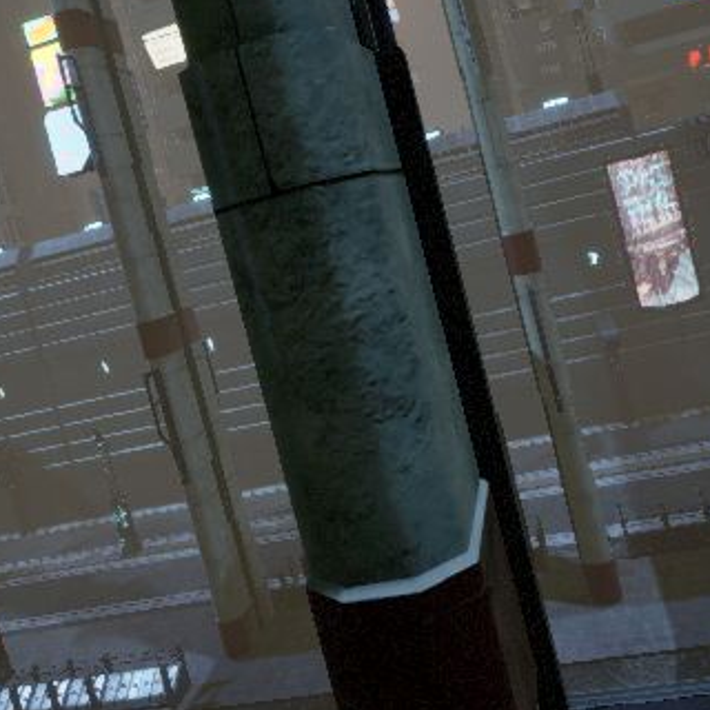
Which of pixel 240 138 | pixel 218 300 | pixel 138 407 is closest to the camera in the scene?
pixel 240 138

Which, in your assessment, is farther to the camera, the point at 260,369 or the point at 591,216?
the point at 591,216

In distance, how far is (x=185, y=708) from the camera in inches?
851

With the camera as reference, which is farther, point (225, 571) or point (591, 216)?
point (591, 216)

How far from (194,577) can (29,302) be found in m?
16.7

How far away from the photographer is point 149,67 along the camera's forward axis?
43541 mm

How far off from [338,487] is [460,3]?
16.4m

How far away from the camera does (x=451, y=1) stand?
16680 mm

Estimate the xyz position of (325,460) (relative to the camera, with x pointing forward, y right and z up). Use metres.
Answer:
(3.24, -0.12, -0.43)

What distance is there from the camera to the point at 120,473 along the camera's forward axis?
125 ft

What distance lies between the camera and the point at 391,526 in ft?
10.6

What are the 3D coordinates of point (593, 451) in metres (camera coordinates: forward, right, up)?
(29.18, 9.72, -3.73)

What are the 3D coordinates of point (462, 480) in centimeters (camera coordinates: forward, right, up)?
(355, 53, -57)

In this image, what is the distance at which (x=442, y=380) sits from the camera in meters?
3.58

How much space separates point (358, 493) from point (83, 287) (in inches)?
1393

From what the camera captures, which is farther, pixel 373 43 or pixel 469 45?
pixel 469 45

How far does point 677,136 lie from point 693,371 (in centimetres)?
1007

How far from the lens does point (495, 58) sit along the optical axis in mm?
39680

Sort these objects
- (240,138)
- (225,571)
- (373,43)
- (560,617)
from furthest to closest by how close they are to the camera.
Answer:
(225,571)
(560,617)
(373,43)
(240,138)

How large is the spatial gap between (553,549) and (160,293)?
14.4 meters

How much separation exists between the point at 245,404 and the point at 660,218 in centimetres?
2088

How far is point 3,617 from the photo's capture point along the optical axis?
3080 centimetres

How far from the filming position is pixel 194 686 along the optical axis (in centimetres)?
2247
